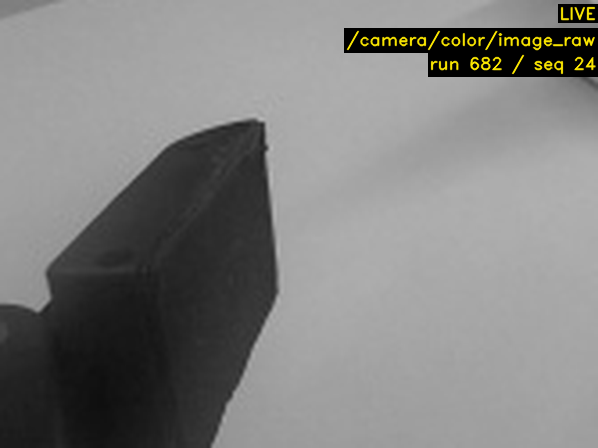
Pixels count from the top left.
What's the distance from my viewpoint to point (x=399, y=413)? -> 27.0 cm
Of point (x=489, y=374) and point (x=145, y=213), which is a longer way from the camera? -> point (x=489, y=374)
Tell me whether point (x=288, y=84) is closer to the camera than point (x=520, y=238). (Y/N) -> N
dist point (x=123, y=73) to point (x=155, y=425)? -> 33.7 cm
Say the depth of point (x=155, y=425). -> 8.1 cm
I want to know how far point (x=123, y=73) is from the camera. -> 39.8 cm
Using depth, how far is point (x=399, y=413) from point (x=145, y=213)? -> 20.2 cm
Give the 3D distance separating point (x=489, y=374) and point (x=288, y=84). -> 18.4 cm
